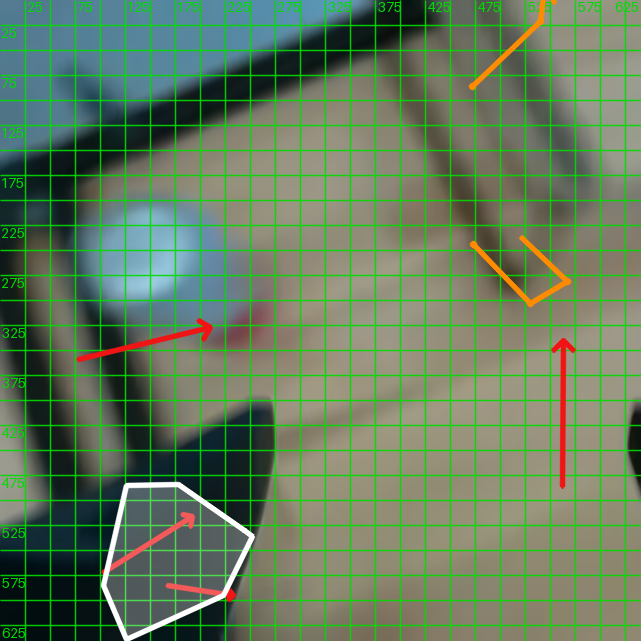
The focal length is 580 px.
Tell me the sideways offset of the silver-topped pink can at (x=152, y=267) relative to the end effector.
Estimate: 4.8 inches to the left.
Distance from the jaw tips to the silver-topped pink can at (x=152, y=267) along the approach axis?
Estimated 6.2 inches.
